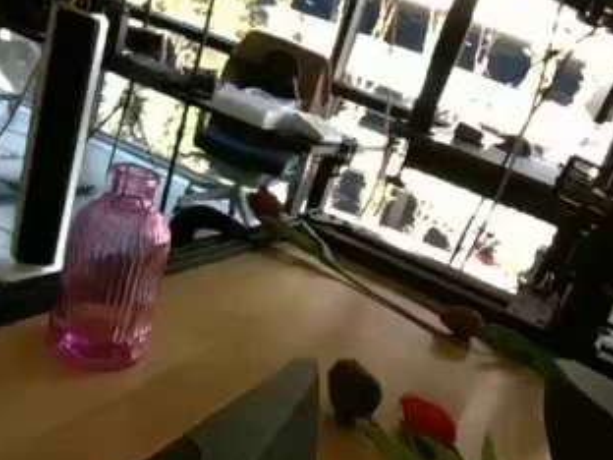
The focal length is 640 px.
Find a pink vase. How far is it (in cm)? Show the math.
Location: (120, 232)
Edge pixels: (89, 368), (138, 165)
Size in pixels = sqrt((138 - 89)^2 + (368 - 165)^2) = 209 px
Physical size: about 13.4 cm
Depth = focal length * physical size / size in pixels = 640 * 13.4 / 209 = 41.0 cm
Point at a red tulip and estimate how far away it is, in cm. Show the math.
Location: (425, 417)
Edge pixels: (403, 409), (454, 429)
Size in pixels = sqrt((454 - 403)^2 + (429 - 409)^2) = 55 px
Physical size: about 3.9 cm
Depth = focal length * physical size / size in pixels = 640 * 3.9 / 55 = 45.4 cm
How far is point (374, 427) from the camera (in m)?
0.444
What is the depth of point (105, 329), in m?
0.406
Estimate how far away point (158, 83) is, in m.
2.228
